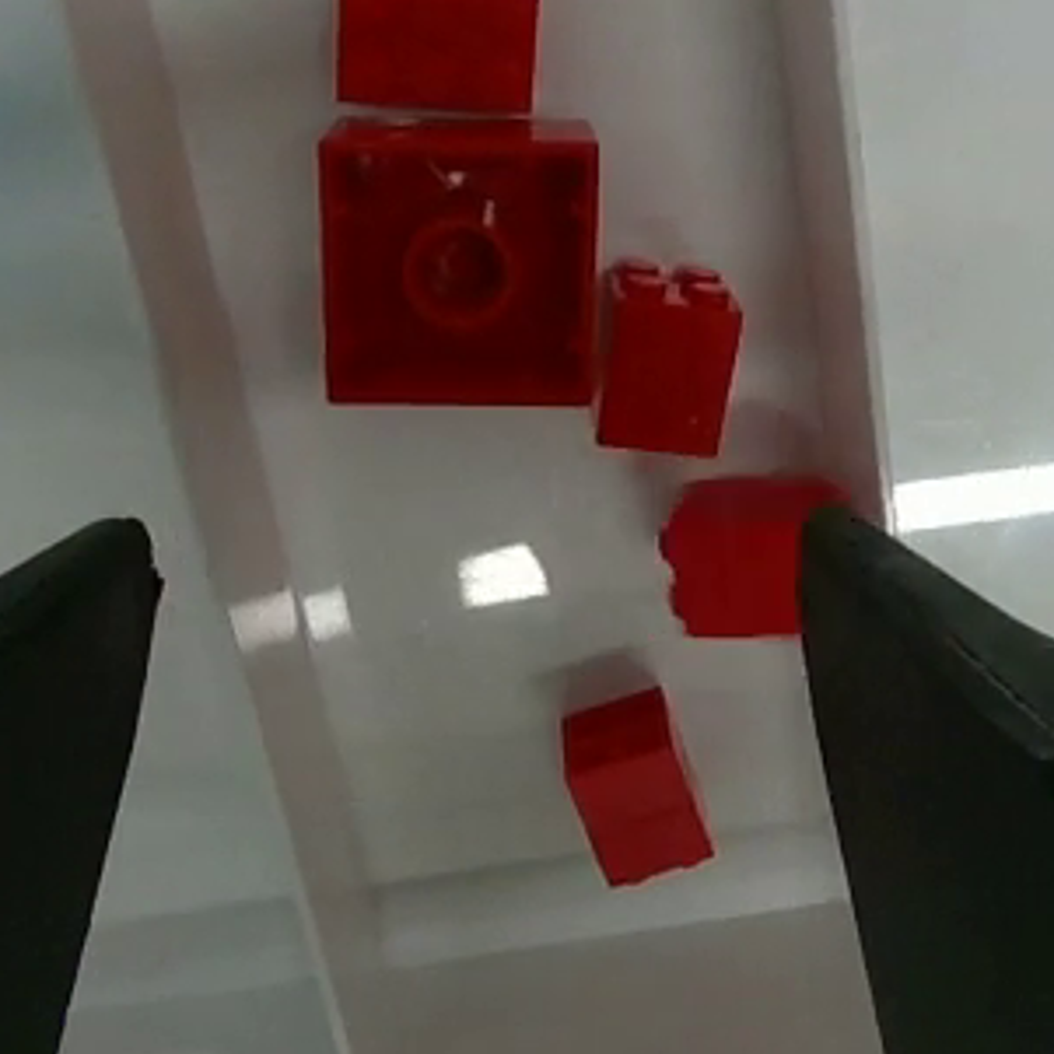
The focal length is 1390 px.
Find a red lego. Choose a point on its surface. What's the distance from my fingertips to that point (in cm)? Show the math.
Where the fingertips would meet: at (472, 543), depth ≈ 14.9 cm
Red lego: at (456, 222), depth ≈ 15.9 cm
Ahead = object depth − fingertip depth = 15.9 − 14.9 = 1.0 cm
Right of the fingertips ≈ -0.2 cm
Down from the fingertips ≈ -3.5 cm
Straight-line distance = √(ahead² + right² + down²) = √(1.0² + (-0.2)² + (-3.5)²) = 3.6 cm
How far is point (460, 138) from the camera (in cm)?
15.8
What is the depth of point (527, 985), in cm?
21.2
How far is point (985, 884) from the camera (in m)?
0.092
